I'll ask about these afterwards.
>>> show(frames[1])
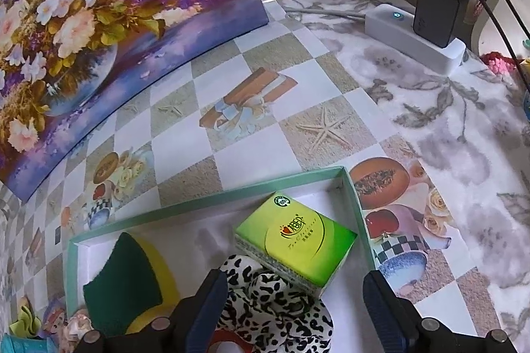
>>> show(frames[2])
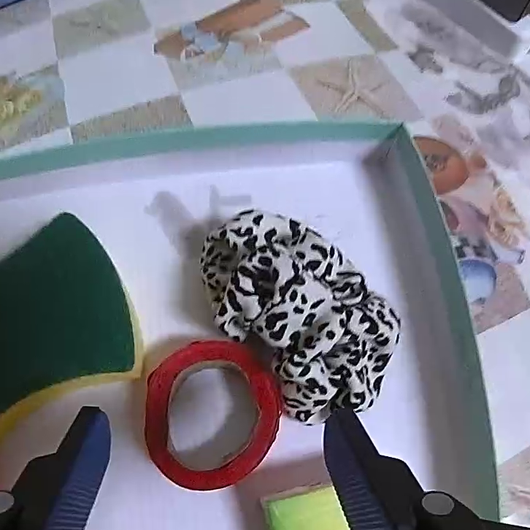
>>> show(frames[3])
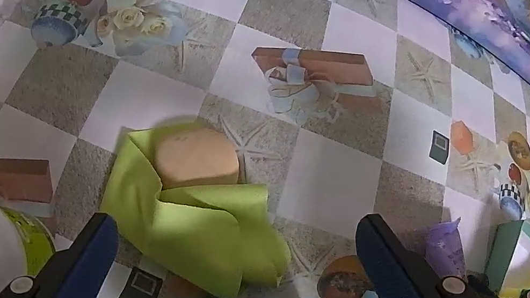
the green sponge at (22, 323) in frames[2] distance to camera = 164 mm
